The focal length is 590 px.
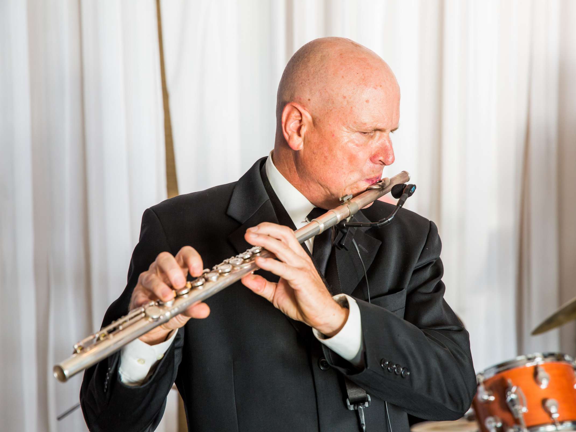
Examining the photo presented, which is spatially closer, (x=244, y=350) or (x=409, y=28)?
(x=244, y=350)

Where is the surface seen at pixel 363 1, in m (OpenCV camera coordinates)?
(0.38, -1.07, 2.97)

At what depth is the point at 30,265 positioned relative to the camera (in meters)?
2.72

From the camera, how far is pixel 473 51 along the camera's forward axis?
10.4 ft

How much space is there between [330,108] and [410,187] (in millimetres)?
281

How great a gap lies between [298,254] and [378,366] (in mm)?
310

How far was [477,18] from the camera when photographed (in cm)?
317

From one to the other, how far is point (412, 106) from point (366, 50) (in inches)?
65.2

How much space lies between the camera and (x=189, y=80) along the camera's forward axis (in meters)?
2.76

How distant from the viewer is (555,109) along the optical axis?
3.40m

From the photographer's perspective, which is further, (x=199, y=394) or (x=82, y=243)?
(x=82, y=243)

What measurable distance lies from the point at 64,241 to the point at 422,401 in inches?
76.9

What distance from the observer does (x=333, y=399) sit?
4.67ft

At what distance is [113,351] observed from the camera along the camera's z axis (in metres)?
1.07

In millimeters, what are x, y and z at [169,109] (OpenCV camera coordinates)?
(-554, -499, 2799)

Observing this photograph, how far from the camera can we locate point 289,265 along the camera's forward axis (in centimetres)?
116

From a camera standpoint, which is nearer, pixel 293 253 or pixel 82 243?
pixel 293 253

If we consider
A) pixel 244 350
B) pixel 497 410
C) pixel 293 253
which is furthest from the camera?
pixel 497 410

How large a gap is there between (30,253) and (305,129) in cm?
174

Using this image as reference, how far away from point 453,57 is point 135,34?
1.63 meters

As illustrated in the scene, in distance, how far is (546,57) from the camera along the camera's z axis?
11.0 ft

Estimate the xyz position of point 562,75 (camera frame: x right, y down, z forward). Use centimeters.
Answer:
(160, -82, 343)

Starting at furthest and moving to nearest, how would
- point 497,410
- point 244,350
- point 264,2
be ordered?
1. point 264,2
2. point 497,410
3. point 244,350
